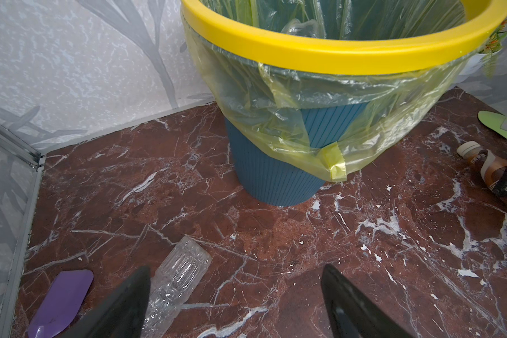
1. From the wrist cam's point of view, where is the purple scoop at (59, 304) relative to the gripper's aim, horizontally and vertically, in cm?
26.9cm left, 21.8cm down
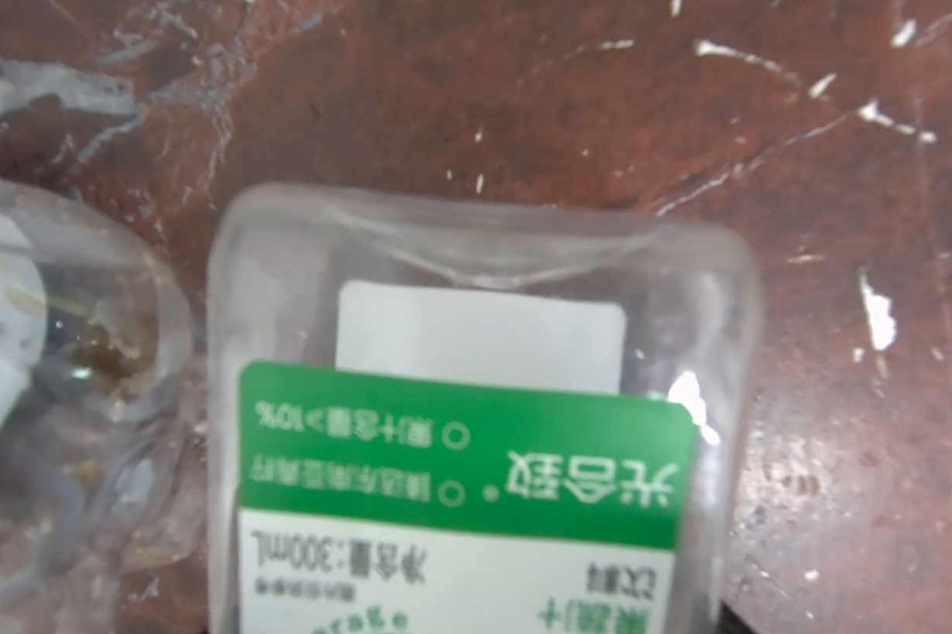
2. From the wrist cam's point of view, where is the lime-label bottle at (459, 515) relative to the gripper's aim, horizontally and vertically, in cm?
0.2cm left, 4.4cm up
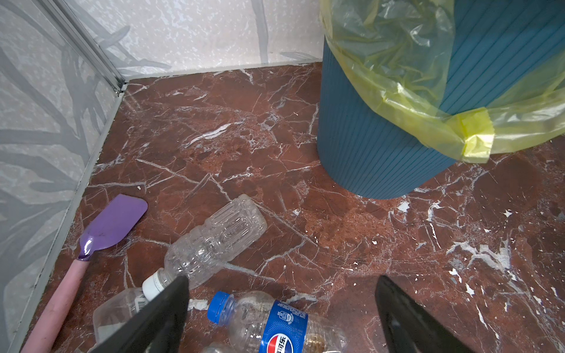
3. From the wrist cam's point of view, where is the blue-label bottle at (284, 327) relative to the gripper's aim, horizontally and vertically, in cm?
0.3cm right, 13.7cm down
